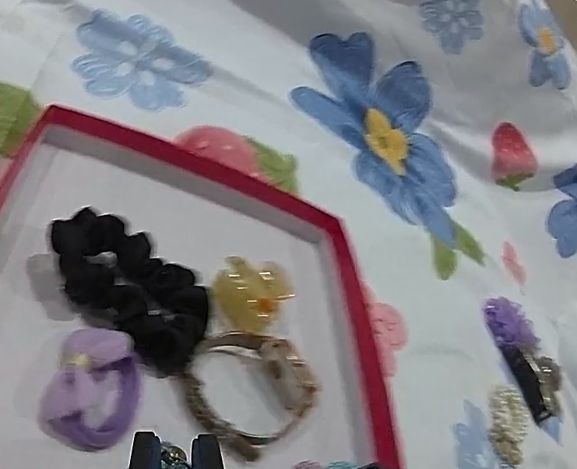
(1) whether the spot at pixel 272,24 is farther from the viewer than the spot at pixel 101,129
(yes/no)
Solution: yes
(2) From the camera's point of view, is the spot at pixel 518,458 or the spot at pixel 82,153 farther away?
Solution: the spot at pixel 518,458
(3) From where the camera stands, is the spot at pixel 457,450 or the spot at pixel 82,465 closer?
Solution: the spot at pixel 82,465
